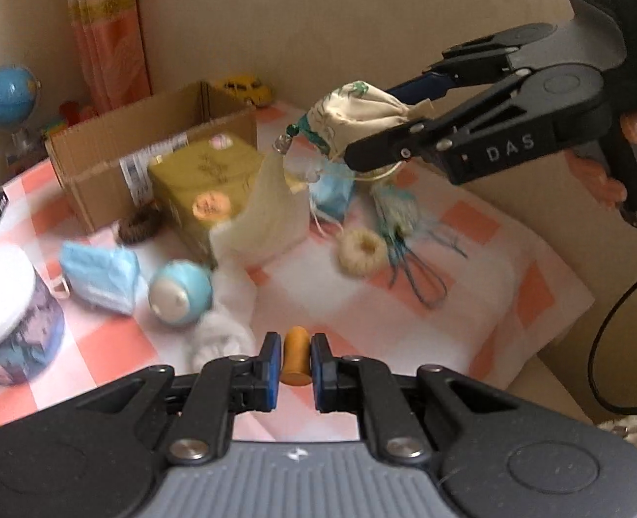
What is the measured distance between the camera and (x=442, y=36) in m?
0.330

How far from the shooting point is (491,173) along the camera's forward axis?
13.5 cm

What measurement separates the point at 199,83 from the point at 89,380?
1.303 feet

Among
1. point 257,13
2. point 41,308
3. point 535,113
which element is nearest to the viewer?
point 535,113

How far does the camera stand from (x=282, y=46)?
1.618ft

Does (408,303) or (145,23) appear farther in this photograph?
(145,23)

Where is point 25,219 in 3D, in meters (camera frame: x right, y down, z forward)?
(-0.360, -0.048, 0.344)

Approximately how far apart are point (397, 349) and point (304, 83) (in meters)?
0.420

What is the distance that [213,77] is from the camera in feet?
2.149

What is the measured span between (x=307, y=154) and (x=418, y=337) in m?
0.268

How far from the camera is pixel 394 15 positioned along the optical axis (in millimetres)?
351

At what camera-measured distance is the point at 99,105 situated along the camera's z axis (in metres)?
0.829

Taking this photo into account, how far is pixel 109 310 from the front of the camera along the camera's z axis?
269mm

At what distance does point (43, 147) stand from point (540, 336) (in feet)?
4.049

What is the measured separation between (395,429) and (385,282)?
239mm

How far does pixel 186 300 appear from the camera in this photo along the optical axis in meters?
0.238

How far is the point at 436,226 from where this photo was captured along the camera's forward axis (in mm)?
352

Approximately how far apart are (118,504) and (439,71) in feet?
0.831

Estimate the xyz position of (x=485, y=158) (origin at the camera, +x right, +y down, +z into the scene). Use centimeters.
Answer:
(6.7, -4.0, 13.1)

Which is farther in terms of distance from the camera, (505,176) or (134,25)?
(134,25)

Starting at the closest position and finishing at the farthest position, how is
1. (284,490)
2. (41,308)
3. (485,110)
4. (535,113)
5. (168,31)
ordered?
(284,490)
(535,113)
(485,110)
(41,308)
(168,31)

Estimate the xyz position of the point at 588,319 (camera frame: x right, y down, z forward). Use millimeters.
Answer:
(334, 74, 357)

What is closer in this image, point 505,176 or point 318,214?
point 318,214
